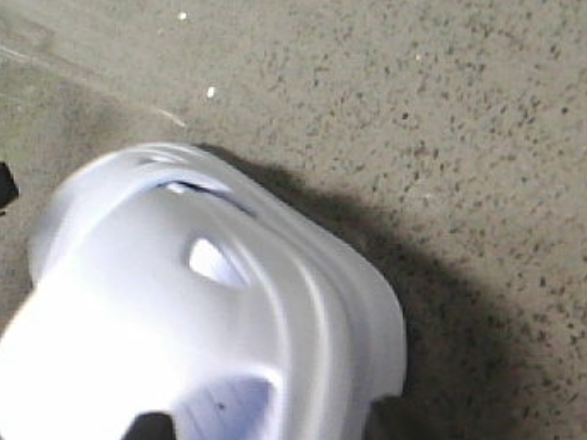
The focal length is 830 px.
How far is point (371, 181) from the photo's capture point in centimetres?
29.4

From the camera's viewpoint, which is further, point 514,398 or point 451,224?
point 451,224

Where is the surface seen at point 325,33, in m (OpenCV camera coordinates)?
(0.013, -0.078, 0.350)

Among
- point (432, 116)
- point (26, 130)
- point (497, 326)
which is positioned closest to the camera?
point (497, 326)

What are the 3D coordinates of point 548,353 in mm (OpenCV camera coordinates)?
(65, 34, 214)

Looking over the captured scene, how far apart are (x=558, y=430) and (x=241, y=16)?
0.280m

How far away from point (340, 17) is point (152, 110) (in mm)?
167

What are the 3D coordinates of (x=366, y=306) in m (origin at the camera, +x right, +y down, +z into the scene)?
(0.020, 0.023, 0.227)

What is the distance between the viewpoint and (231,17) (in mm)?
429

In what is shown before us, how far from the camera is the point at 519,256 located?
0.231m

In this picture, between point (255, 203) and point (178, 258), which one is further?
point (255, 203)

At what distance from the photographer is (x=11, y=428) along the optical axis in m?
0.238

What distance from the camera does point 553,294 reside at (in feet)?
0.715

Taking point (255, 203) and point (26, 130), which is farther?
point (26, 130)

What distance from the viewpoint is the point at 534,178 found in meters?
0.235

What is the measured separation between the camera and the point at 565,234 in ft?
0.725

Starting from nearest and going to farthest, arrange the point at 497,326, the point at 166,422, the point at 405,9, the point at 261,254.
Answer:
the point at 166,422
the point at 261,254
the point at 497,326
the point at 405,9

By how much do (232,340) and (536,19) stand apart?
5.47 inches

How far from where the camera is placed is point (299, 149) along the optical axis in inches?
13.29

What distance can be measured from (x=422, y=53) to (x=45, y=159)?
0.399 metres

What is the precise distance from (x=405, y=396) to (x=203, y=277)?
79 millimetres

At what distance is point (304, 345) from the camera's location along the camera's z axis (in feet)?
0.601

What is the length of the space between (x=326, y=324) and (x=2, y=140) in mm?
627
